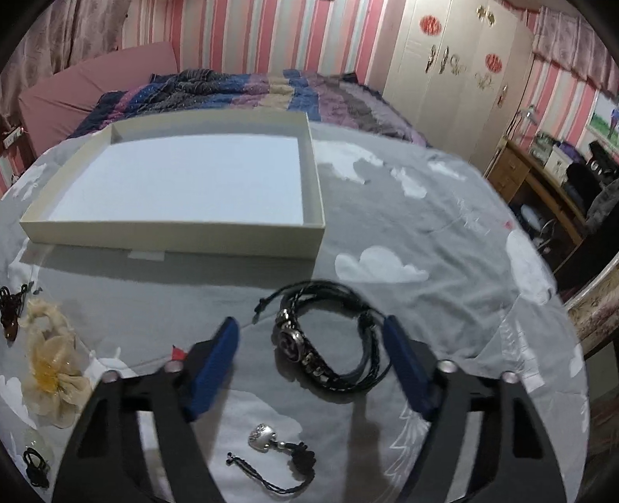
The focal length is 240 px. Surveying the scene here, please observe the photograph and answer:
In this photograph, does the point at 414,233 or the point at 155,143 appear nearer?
the point at 414,233

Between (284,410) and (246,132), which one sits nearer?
(284,410)

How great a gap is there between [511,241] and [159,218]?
0.424m

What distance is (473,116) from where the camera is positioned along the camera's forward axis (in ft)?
5.754

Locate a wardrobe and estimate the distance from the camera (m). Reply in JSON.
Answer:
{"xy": [457, 75], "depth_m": 1.472}

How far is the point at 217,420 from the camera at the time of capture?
98mm

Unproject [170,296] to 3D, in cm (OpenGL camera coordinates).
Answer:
(-9.4, -3.1, -14.1)

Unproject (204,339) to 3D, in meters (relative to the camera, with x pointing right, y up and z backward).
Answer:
(-0.063, -0.053, -0.128)

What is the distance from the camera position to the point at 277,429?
0.333 ft

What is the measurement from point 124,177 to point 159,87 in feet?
5.171

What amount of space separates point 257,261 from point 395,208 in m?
0.155

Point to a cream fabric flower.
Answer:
(50, 372)

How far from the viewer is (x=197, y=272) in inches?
6.18

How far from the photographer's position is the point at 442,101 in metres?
1.715

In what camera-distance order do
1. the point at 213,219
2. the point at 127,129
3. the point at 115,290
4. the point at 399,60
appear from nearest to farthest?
the point at 115,290 < the point at 213,219 < the point at 127,129 < the point at 399,60

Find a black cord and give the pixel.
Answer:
(303, 458)

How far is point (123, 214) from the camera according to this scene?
0.179m

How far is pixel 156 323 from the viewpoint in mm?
127

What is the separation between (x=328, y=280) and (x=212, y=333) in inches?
3.43

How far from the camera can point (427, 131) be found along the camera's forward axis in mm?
1980

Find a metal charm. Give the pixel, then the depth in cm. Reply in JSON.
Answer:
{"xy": [291, 345], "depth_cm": 12.5}
